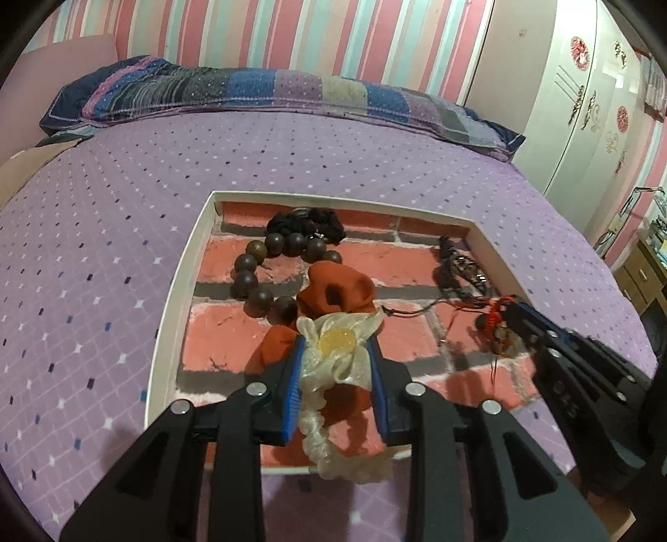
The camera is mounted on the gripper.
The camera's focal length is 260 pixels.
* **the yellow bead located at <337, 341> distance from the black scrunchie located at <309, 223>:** 6.3 inches
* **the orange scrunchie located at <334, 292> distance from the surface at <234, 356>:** 3.2 inches
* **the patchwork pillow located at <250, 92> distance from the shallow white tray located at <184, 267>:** 30.6 inches
